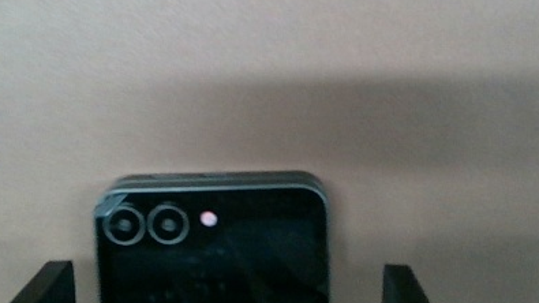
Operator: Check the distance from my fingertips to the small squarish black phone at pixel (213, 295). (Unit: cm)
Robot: 0.8 cm
